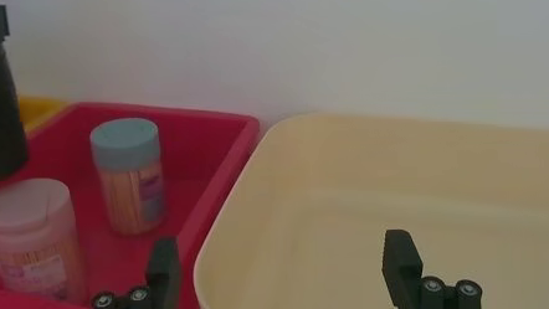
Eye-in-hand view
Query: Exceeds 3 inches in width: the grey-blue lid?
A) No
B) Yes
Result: A)
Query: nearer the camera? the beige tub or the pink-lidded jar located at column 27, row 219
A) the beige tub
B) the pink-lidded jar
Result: B)
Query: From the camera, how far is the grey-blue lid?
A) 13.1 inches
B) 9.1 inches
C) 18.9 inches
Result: A)
